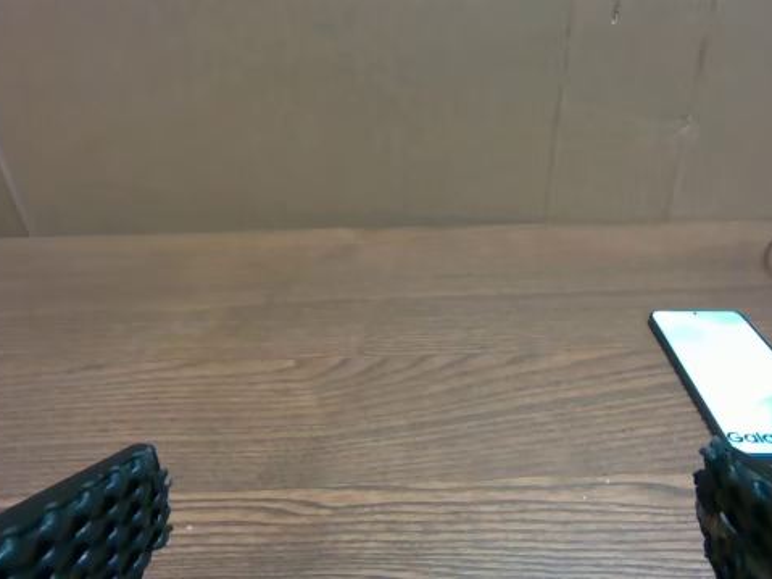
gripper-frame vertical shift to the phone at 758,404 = 5.6 inches down
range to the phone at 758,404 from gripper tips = 13.0 inches
